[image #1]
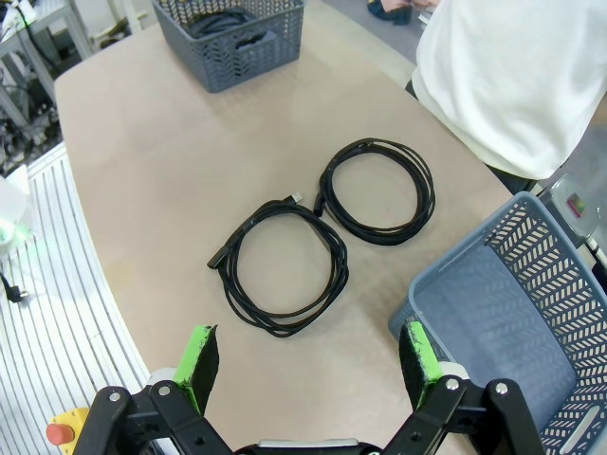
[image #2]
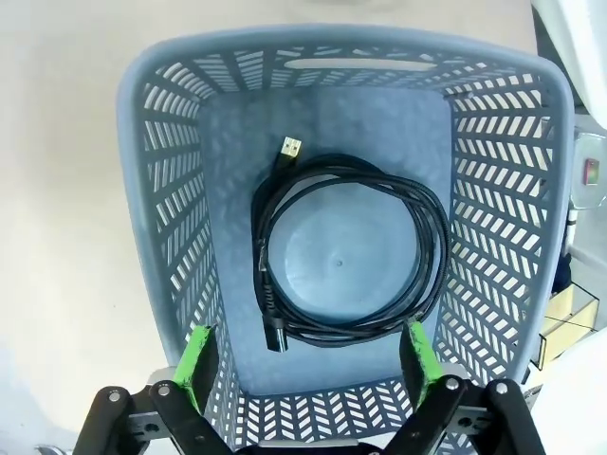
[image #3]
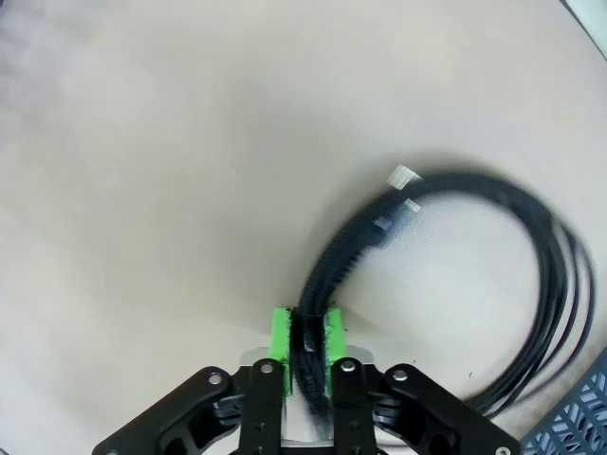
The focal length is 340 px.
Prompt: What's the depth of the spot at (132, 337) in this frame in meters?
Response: 0.167 m.

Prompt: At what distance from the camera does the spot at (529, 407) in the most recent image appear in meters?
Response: 0.196 m.

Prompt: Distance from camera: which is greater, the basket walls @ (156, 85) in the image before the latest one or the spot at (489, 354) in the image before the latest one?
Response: The spot at (489, 354) in the image before the latest one.

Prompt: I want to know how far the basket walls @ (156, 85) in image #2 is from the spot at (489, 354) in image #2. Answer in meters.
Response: 0.274 m.

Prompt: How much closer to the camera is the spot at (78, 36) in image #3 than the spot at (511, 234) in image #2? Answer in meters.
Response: 0.081 m.

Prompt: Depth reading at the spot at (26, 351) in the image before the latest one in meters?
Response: 0.275 m.

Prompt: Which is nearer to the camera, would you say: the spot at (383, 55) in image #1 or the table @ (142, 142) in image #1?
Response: The table @ (142, 142) in image #1.

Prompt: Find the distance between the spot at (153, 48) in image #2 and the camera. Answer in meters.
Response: 0.107 m.

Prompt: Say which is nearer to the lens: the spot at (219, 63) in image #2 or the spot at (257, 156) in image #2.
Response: The spot at (219, 63) in image #2.

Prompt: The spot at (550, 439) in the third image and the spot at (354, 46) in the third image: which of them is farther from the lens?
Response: The spot at (550, 439) in the third image.

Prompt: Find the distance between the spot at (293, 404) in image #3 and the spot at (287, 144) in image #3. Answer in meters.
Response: 0.132 m.

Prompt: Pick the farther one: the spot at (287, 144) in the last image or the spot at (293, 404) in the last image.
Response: The spot at (293, 404) in the last image.

